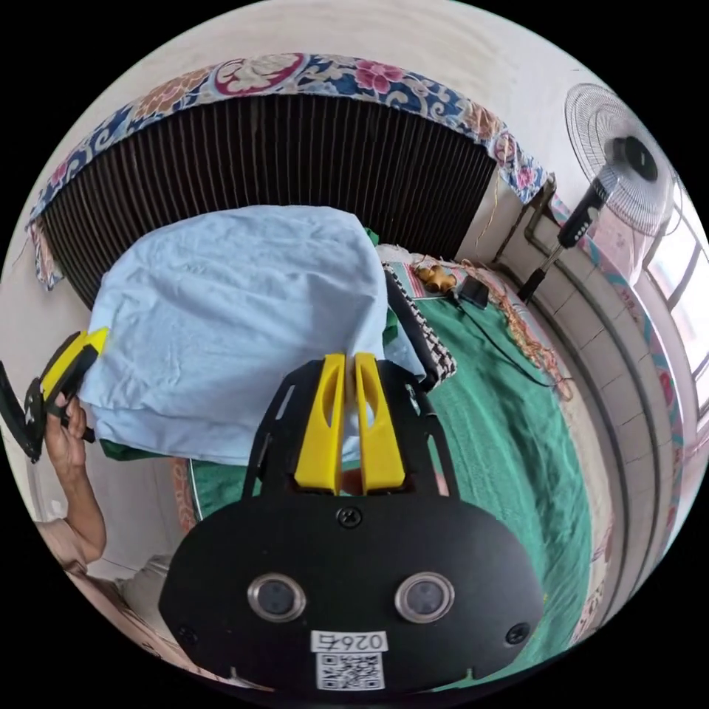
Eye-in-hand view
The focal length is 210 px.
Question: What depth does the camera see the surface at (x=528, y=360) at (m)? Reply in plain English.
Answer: The depth of the surface at (x=528, y=360) is 0.721 m.

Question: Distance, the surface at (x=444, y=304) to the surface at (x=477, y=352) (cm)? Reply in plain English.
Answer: distance from the surface at (x=444, y=304) to the surface at (x=477, y=352) is roughly 23.1 cm

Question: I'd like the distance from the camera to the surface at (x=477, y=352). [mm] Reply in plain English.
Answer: Measured from the camera, the surface at (x=477, y=352) is 690 mm away.

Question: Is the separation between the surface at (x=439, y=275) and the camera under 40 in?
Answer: Yes

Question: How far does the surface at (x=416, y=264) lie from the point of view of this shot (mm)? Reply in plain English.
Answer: Measured from the camera, the surface at (x=416, y=264) is 823 mm away.

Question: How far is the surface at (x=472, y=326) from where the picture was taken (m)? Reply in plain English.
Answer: Along the camera's viewing axis, the surface at (x=472, y=326) is 0.738 m out.

